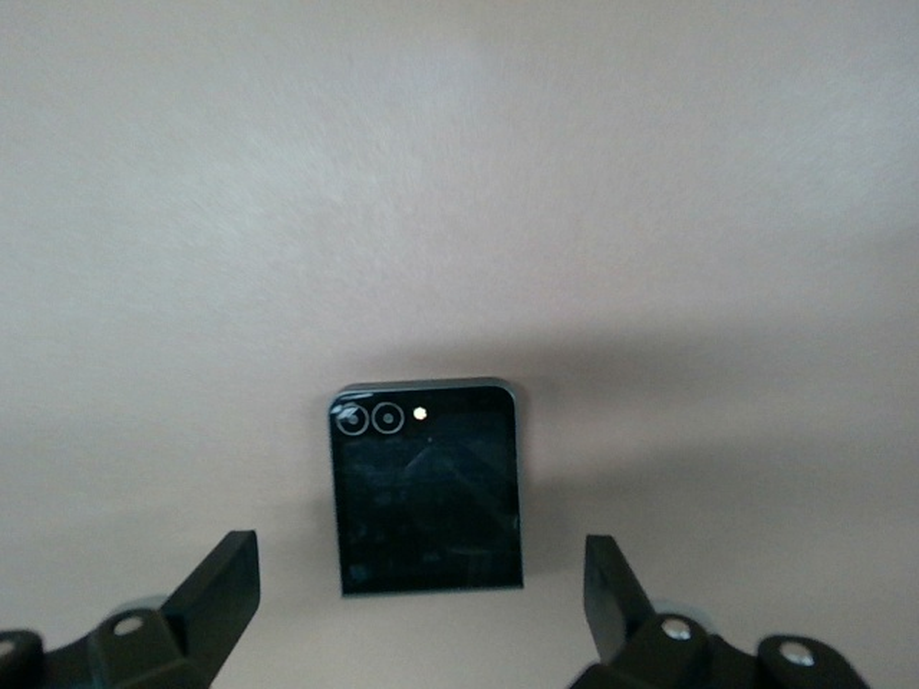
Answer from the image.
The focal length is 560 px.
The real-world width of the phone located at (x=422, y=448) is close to 6.9 cm.
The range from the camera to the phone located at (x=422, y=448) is 20.8 cm.
